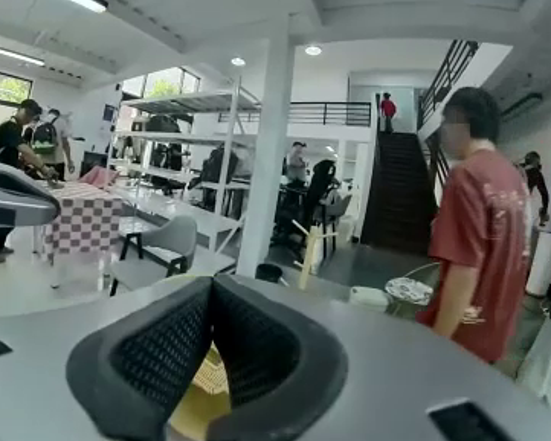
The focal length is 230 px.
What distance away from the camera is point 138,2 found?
1.454 metres

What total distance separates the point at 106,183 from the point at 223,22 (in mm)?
2633

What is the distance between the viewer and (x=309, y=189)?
2.558m

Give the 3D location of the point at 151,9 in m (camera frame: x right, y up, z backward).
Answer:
(-1.295, 2.319, -1.623)

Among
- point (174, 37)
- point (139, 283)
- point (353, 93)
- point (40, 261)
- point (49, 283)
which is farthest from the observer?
point (353, 93)

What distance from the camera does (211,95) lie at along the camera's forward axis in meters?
1.843

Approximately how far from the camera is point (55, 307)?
4.013ft

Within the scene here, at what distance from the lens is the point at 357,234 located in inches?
151.91

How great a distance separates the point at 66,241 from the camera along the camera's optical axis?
1.358 meters

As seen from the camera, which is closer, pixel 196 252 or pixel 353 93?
pixel 196 252

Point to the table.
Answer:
[185, 414]

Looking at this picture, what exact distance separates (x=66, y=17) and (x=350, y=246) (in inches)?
202.70

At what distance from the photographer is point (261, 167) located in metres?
2.196

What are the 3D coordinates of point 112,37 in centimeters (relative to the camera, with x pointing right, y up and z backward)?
(-227.8, 256.7, -206.8)

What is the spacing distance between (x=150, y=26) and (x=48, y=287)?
3.047 meters

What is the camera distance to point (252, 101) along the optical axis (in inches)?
81.05

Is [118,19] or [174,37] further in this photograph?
[174,37]

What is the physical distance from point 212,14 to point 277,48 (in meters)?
0.863
